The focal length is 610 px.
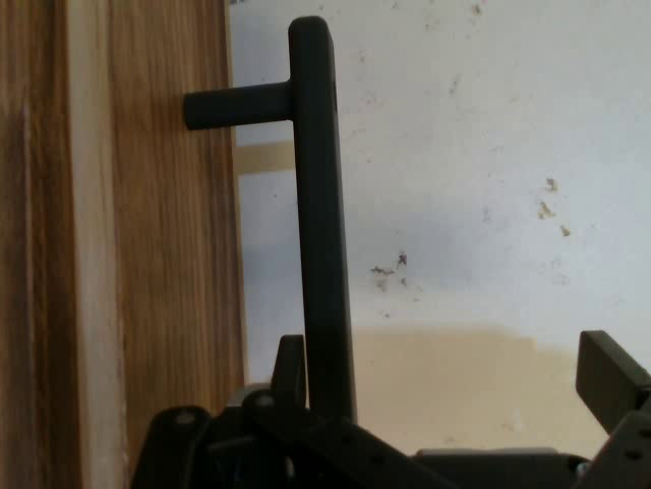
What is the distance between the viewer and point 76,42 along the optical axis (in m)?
0.175

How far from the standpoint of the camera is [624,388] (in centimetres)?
14.5

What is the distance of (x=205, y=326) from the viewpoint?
229 mm

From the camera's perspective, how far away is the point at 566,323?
0.257 meters

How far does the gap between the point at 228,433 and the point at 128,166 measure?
0.301 ft

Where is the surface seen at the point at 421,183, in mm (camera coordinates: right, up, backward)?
(42, 27, -274)

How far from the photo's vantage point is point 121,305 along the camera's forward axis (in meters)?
0.174

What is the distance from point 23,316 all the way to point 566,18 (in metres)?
0.240

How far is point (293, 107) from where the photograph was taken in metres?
0.217

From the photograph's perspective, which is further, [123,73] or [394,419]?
[394,419]

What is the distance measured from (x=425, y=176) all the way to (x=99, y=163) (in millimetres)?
147

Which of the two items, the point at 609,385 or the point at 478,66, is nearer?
the point at 609,385

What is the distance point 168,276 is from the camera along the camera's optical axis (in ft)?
0.664

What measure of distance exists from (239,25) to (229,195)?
87 millimetres

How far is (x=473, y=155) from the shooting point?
0.270 metres

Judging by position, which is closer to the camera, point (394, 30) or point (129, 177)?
point (129, 177)

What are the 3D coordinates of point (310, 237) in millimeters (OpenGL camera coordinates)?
(-5, 2, -212)
